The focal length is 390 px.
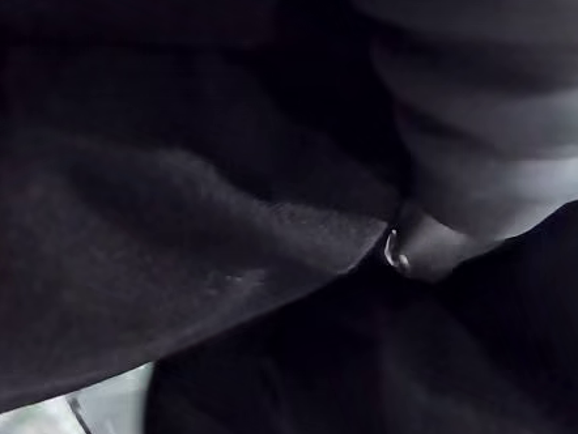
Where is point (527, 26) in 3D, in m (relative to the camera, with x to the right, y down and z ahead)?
(0.030, -0.024, 0.046)

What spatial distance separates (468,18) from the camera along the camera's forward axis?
0.162ft

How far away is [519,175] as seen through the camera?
0.213 feet

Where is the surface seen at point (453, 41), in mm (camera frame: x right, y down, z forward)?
(24, -26, 54)

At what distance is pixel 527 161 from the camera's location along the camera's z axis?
0.206 feet

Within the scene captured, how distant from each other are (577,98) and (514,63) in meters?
0.011

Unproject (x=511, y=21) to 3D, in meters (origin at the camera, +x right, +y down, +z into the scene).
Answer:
(0.028, -0.025, 0.046)

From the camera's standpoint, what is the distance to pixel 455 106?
0.061m

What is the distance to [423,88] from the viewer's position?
0.205ft

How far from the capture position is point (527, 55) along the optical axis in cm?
4.9

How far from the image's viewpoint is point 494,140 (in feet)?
0.202

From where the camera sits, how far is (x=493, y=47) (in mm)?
51

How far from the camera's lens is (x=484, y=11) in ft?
0.155
